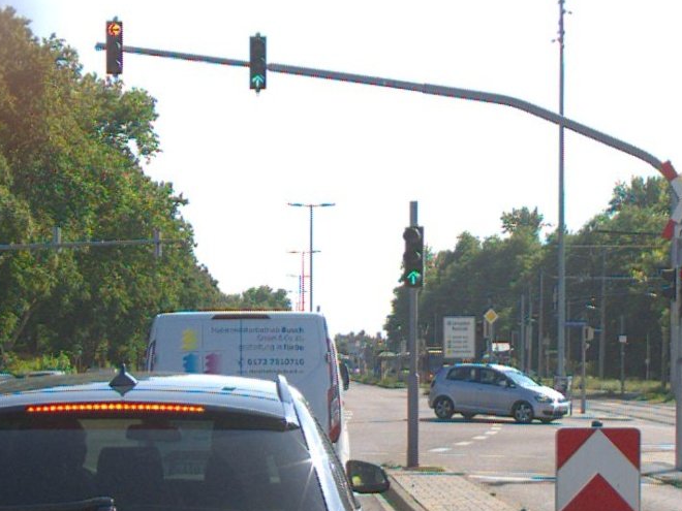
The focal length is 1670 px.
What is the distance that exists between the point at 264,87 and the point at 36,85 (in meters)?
40.6

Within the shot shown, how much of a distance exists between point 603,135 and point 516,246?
17592mm

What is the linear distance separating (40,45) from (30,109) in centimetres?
511

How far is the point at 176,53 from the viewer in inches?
1068

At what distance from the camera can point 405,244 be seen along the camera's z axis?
23148 millimetres

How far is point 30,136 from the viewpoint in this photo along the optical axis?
65.3m

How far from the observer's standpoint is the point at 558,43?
2209 inches

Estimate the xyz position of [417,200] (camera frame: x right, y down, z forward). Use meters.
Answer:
(1.06, -0.72, 23.38)

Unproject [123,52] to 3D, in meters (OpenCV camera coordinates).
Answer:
(-3.49, -3.10, 26.81)

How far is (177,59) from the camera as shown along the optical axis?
27.0 meters

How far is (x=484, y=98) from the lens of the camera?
2723 centimetres

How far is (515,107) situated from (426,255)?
16.2 feet

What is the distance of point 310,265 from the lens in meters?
78.4

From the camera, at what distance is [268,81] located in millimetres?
26653

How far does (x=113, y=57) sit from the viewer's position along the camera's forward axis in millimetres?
26754

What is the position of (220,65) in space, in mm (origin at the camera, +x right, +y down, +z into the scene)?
(-1942, -2905, 27015)
